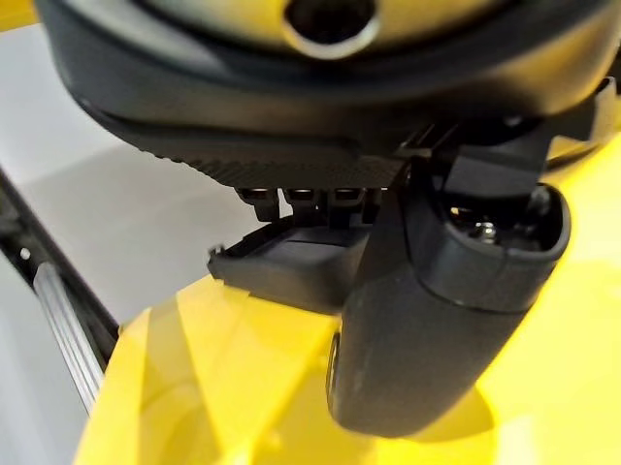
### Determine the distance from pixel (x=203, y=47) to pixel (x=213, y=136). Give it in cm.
roughly 1.7 centimeters

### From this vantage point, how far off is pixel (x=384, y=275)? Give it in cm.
roughly 7.2 centimeters

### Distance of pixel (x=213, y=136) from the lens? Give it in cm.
roughly 6.0 centimeters

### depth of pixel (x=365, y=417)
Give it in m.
roughly 0.100 meters

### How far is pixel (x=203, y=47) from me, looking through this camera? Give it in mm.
roughly 46 millimeters

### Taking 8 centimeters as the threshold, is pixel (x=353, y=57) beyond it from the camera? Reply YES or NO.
NO

